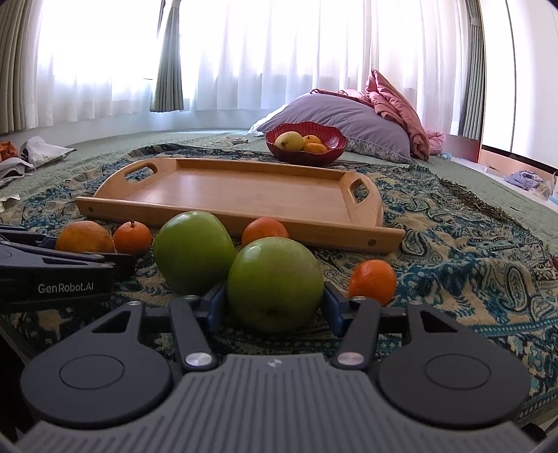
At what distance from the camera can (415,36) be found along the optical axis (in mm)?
1256

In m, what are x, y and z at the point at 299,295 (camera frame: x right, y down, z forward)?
(0.010, 0.032, 0.111)

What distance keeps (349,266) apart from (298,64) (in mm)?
1705

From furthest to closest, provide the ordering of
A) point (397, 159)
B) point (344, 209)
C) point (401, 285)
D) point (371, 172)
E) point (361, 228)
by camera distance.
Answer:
point (397, 159), point (371, 172), point (344, 209), point (361, 228), point (401, 285)

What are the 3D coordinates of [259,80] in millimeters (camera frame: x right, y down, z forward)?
(-119, -981, 1606)

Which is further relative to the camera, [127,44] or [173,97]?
[173,97]

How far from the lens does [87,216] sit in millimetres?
265

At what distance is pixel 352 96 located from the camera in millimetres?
1204

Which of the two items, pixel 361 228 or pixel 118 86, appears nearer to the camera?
pixel 361 228

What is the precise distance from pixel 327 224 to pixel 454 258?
14.1 cm

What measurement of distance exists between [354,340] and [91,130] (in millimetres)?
1614

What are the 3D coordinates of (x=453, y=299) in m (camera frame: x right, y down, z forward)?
(0.137, 0.060, 0.161)

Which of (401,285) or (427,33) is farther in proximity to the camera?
(427,33)

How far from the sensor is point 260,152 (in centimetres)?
66.9

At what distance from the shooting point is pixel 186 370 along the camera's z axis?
53mm

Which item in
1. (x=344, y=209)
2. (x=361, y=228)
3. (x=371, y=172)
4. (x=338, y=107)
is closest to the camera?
(x=361, y=228)

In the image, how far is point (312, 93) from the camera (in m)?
1.158

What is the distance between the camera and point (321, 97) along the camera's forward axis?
3.606 feet

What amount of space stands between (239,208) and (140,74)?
1.736 m

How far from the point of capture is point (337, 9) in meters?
1.279

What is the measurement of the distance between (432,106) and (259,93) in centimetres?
120.8

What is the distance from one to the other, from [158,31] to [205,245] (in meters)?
2.104

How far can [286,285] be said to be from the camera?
4.32 inches
